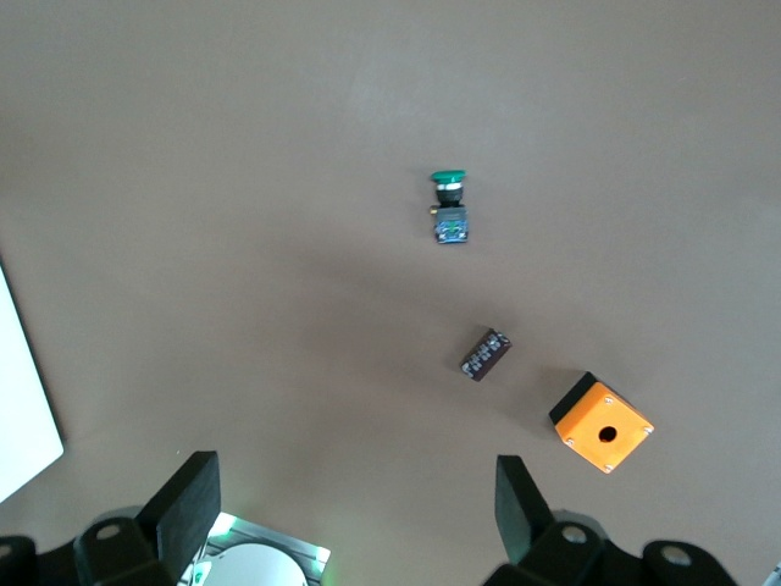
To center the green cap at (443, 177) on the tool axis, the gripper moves 3 in right and 6 in up.
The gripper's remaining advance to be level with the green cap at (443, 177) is 14 in.
